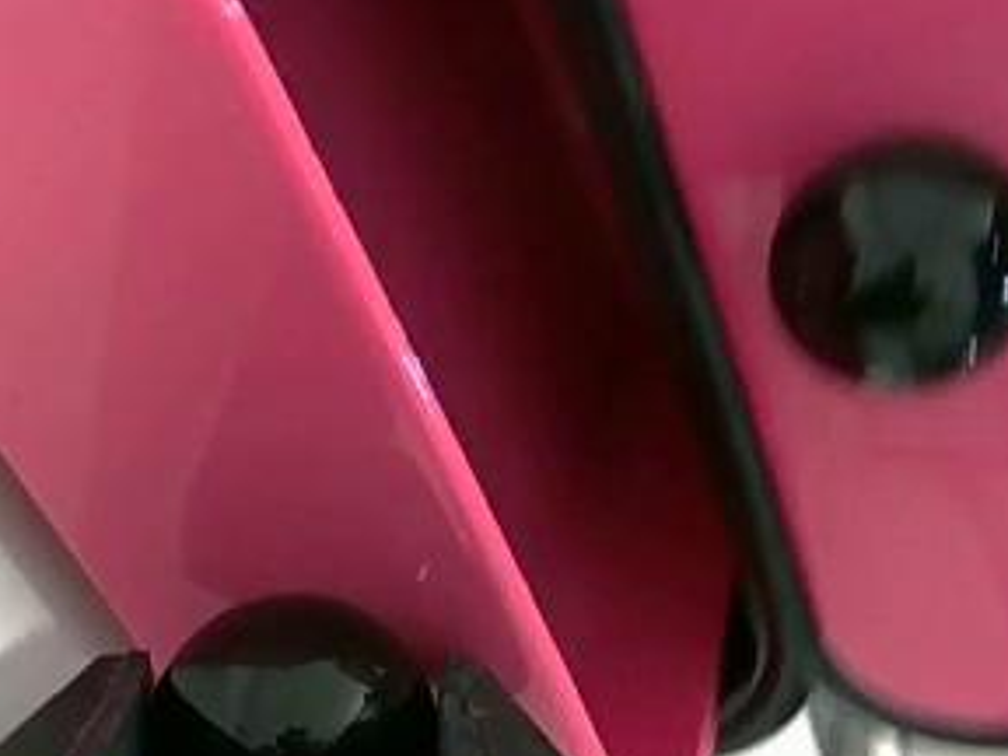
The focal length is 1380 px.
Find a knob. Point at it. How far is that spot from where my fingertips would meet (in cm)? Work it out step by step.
Where the fingertips would meet: pixel (283, 697), depth ≈ 14.9 cm
Knob: pixel (911, 253), depth ≈ 15.6 cm
Forward = object depth - fingertip depth = 15.6 - 14.9 = 0.7 cm
Right of the fingertips ≈ 7.1 cm
Down from the fingertips ≈ -5.0 cm
Distance = √(forward² + right² + down²) = √(0.7² + 7.1² + (-5.0)²) = 8.7 cm
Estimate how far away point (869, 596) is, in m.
0.195
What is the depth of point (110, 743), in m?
0.115
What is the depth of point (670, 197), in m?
0.171
